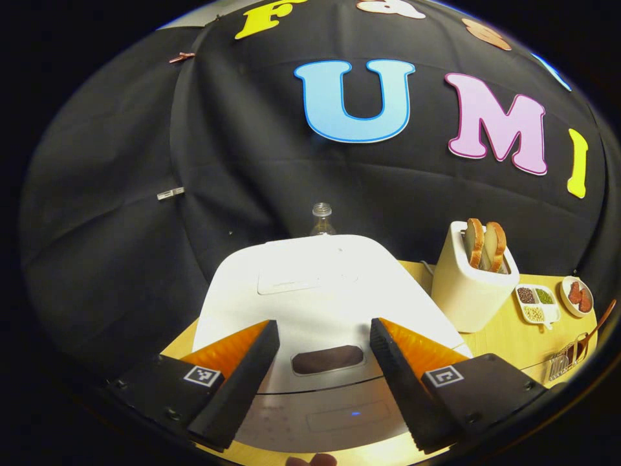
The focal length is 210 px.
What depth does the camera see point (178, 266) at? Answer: 0.675 m
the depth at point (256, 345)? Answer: 0.108 m
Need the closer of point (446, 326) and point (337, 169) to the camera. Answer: Point (446, 326)
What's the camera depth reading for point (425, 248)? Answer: 0.528 m
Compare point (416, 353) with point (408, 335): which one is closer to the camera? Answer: Point (416, 353)
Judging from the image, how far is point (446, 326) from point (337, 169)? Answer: 0.478 m
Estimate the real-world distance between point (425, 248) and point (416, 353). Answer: 0.520 m
